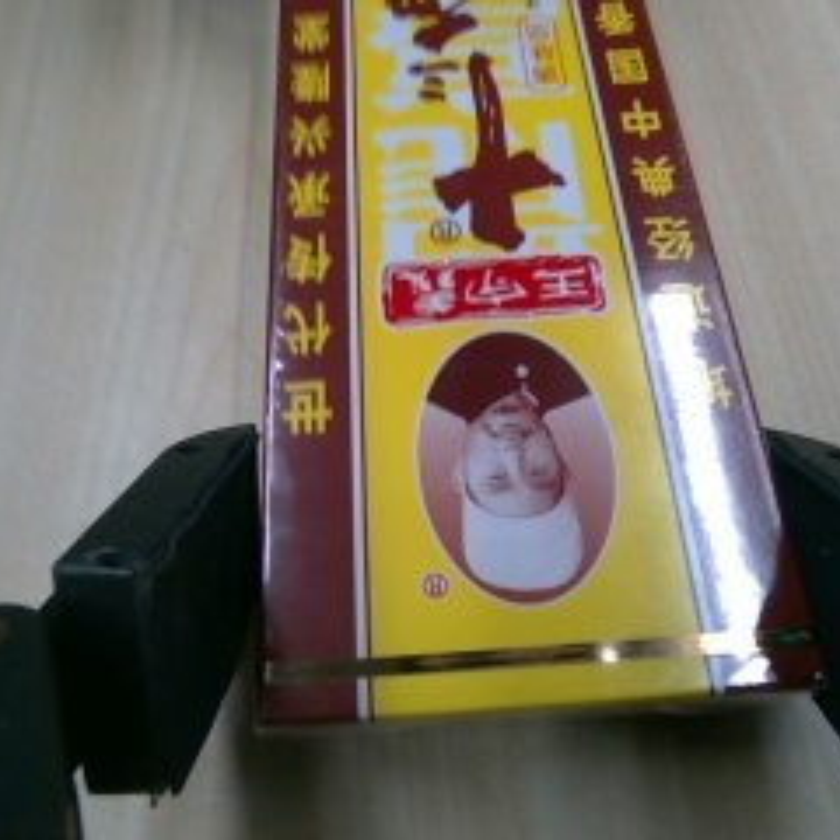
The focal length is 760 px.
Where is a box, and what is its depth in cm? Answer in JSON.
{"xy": [533, 558], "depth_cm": 7.4}
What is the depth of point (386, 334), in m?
0.09
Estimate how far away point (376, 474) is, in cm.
7.8
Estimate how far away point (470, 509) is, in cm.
7.6
